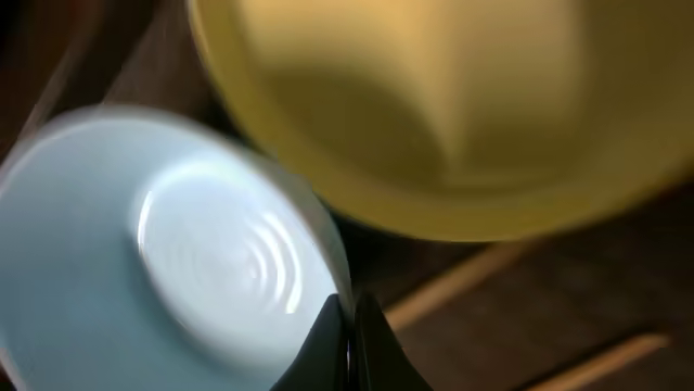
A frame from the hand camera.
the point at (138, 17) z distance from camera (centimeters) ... 14.7
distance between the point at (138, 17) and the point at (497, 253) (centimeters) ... 17.8
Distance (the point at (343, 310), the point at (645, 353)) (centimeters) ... 14.2
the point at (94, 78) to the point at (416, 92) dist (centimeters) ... 14.0
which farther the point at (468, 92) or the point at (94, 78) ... point at (94, 78)
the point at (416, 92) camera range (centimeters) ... 13.4
